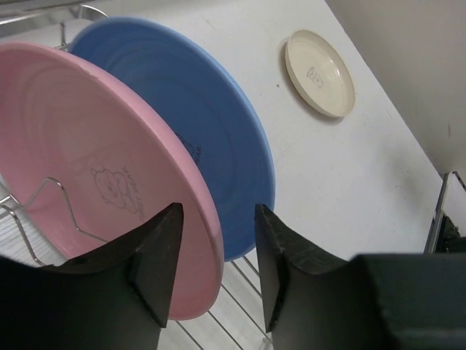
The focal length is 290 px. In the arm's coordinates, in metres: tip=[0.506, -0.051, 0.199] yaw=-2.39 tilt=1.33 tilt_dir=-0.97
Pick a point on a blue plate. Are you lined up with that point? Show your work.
Blue plate: pixel (196, 124)
Where the gripper would land, going straight down: (127, 252)
Gap right in the image: about -0.002 m
Gap up in the image: about 0.066 m
Image right, in the arm's axes = (cos(yaw), sin(yaw)) = (cos(-2.39), sin(-2.39)) = (-0.731, -0.683)
Image up, in the arm's axes = (-sin(yaw), cos(yaw)) = (0.683, -0.731)
Move = gap right * image right + gap up * image up = -0.002 * (-0.731, -0.683) + 0.066 * (0.683, -0.731) = (0.047, -0.047) m
New position = tip + move = (0.506, -0.051) + (0.047, -0.047) = (0.553, -0.098) m
Length of the move = sqrt(0.047^2 + (-0.047)^2) = 0.066 m
Lined up (within 0.02 m)? 0.066 >= 0.02, so no
